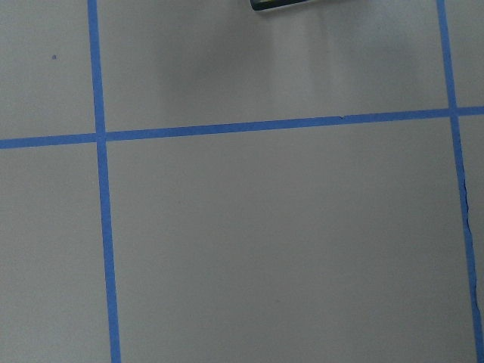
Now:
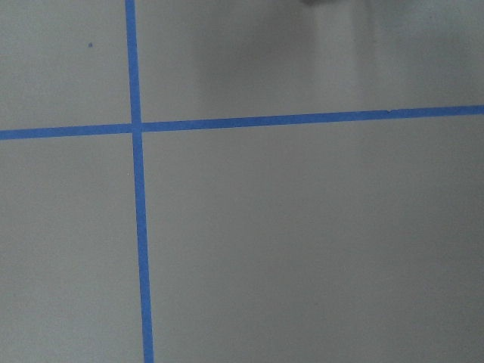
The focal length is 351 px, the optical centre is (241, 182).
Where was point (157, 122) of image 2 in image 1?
[121, 131]
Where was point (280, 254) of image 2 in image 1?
[243, 256]
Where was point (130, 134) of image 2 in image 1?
[94, 144]
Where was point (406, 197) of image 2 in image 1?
[361, 197]
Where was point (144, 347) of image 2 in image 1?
[112, 351]
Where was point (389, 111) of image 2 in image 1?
[343, 117]
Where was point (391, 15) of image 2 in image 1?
[342, 27]
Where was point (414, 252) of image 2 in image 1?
[370, 249]
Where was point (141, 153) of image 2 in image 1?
[106, 162]
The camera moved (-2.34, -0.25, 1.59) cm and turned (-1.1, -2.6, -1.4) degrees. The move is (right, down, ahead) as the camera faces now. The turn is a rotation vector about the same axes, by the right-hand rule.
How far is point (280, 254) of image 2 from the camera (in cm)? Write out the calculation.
Same point in image 1: (243, 256)
Lens distortion: small
Corrected for the turn = (243, 256) rotated by (1.1, 2.6, 1.4) degrees = (257, 249)
Shift in x = 257 - 280 = -23 px
Pixels from centre = 257 - 241 = 16 px
Depth = (focal length * move right - pixels from centre * move ahead) / shift = (351 * (-2.34) - 16 * 1.59) / (-23) = (-821.34 - 25.44) / (-23) = -846.78 / (-23) = 36.8 cm
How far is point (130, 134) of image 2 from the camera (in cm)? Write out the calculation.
Same point in image 1: (94, 144)
Lens distortion: small
Corrected for the turn = (94, 144) rotated by (1.1, 2.6, 1.4) degrees = (113, 135)
Shift in x = 113 - 130 = -17 px
Pixels from centre = 113 - 241 = -128 px
Depth = (focal length * move right - pixels from centre * move ahead) / shift = (351 * (-2.34) - (-128) * 1.59) / (-17) = (-821.34 - (-203.52)) / (-17) = -617.82 / (-17) = 36.3 cm
